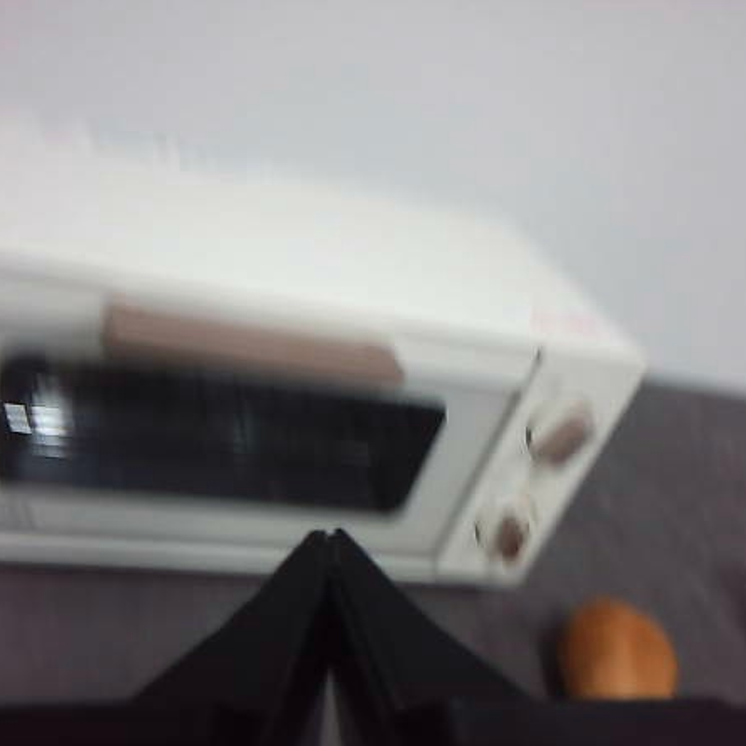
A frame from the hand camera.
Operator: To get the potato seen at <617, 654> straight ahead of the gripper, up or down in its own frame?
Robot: Down.
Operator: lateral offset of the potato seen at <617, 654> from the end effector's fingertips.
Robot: Right 16.0 cm.
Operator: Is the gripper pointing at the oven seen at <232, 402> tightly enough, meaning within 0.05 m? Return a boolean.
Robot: False
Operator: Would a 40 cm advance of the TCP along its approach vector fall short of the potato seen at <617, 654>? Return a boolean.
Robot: False
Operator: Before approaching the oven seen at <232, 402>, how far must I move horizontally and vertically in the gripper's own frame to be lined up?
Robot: Left 4.8 cm, down 6.3 cm.
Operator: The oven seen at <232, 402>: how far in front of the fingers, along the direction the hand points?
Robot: Around 25.1 cm.
